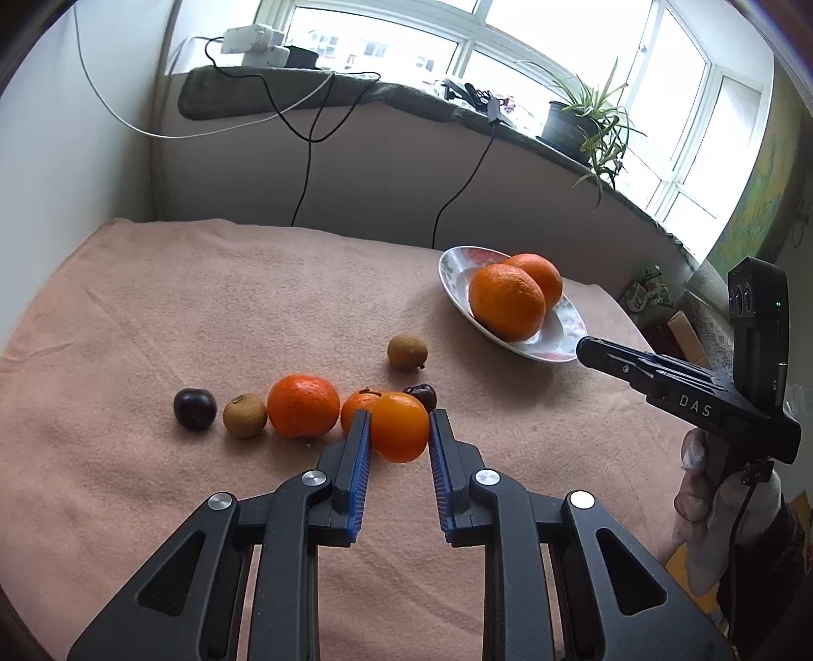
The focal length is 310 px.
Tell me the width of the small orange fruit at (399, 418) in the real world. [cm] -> 2.2cm
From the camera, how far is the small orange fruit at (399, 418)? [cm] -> 10.9cm
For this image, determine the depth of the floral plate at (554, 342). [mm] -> 298mm
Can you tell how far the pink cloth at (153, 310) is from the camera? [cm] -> 19.4cm
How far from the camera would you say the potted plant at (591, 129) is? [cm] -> 42.2cm
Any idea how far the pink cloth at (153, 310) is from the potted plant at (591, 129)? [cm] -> 72.4cm
